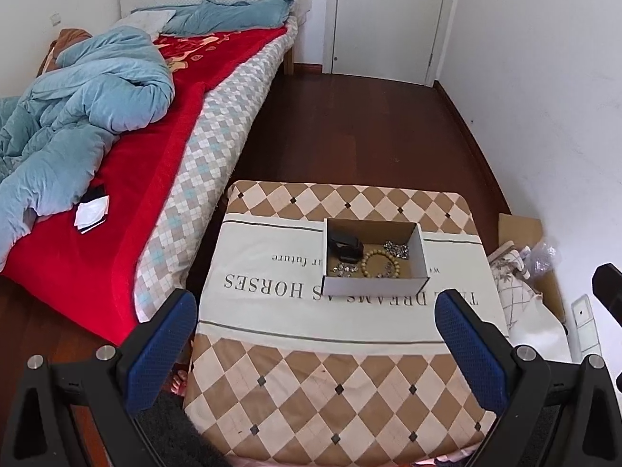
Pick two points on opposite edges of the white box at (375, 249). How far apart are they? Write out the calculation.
Real size ≈ 14.2 cm
Endpoints: (374, 296), (376, 220)
Size in pixels = sqrt((376 - 374)^2 + (296 - 220)^2) = 76 px
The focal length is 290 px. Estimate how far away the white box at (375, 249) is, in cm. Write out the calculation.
Depth = focal length * real size / size in pixels = 290 * 14.2 / 76 = 54.2 cm
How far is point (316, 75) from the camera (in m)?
2.210
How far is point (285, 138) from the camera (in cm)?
158.2
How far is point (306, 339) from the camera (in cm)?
44.5
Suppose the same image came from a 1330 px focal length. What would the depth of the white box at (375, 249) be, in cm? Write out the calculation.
Depth = focal length * real size / size in pixels = 1330 * 14.2 / 76 = 248.5 cm
